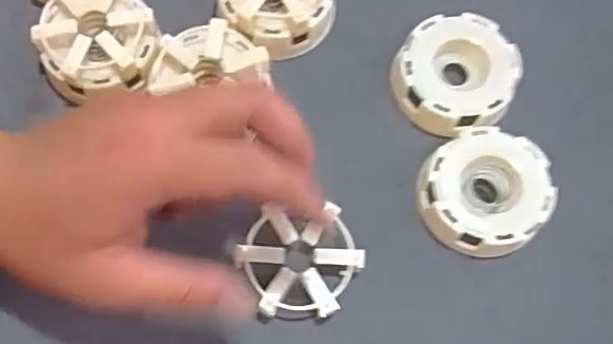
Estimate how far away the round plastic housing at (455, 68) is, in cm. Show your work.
Opposite edges: (389, 76), (522, 76)
Physical span ≈ 7.4 cm
Span in pixels = 522 - 389 = 133 px
Focal length ≈ 620 px
Distance from the camera = focal length · physical span / span in pixels = 620 · 7.4 / 133 = 34.5 cm
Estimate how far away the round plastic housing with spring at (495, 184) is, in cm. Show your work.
Opposite edges: (415, 192), (557, 192)
Physical span ≈ 7.4 cm
Span in pixels = 557 - 415 = 142 px
Distance from the camera = focal length · physical span / span in pixels = 620 · 7.4 / 142 = 32.3 cm
